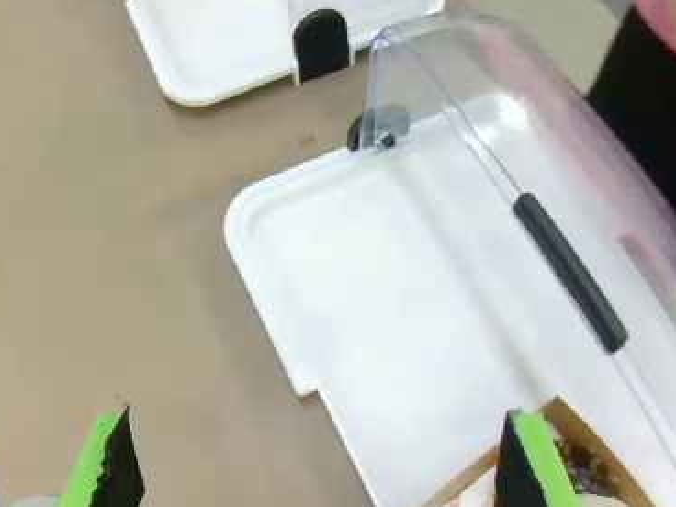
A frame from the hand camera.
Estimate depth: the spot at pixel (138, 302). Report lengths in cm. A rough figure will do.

53 centimetres, roughly.

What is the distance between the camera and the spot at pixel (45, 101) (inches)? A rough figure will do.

About 25 inches.

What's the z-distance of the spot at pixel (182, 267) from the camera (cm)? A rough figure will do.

Approximately 54 centimetres.

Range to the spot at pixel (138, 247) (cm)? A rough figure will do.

Somewhere near 55 centimetres.

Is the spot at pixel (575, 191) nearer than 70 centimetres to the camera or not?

Yes.

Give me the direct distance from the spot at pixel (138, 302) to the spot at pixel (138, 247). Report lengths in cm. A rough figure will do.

roughly 5 centimetres

